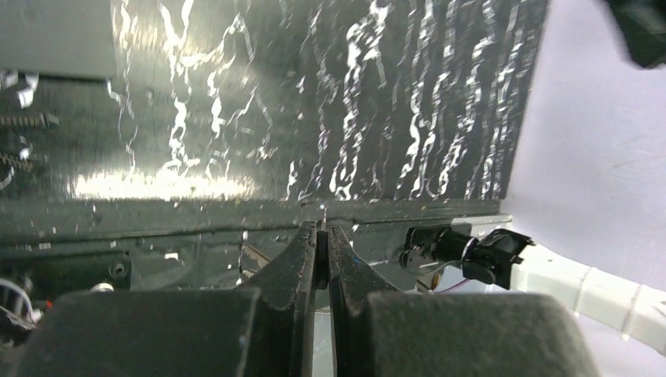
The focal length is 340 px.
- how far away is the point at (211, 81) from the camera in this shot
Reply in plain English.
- It's 12.5 inches away.
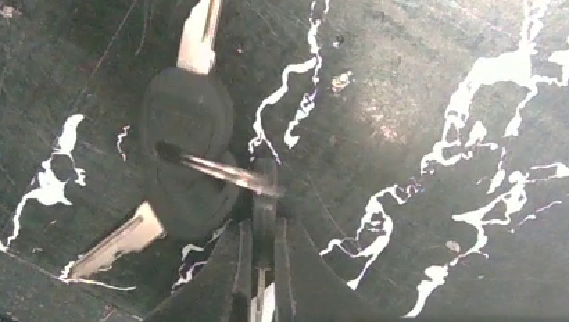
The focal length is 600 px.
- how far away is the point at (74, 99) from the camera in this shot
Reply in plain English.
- It's 5.4 inches away.
